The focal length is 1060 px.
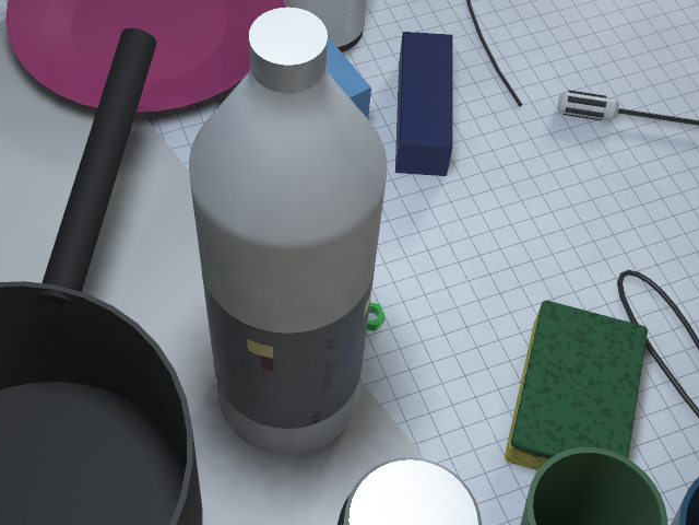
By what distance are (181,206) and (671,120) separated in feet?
1.191

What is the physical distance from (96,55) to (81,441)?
1.033 feet

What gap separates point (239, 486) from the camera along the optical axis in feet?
2.067

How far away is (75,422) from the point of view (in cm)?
64.2

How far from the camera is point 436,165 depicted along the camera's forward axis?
0.752 metres

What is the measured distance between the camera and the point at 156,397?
60.7 centimetres

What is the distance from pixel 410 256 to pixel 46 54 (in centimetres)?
31.5

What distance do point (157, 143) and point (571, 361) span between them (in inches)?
12.99

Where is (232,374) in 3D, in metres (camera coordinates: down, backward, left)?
(0.061, -0.575, 0.064)

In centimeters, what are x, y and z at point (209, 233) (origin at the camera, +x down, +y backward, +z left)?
(-1.3, -46.8, 6.2)

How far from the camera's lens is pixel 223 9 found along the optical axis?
0.833 m

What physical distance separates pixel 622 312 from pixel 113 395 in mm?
336

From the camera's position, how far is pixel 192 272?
70.7cm

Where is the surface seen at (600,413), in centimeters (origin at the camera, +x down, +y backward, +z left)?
(9.0, -63.8, -14.9)

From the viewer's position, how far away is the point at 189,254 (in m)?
0.715

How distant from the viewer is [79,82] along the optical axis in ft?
2.539

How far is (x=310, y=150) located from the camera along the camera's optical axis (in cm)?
42.6
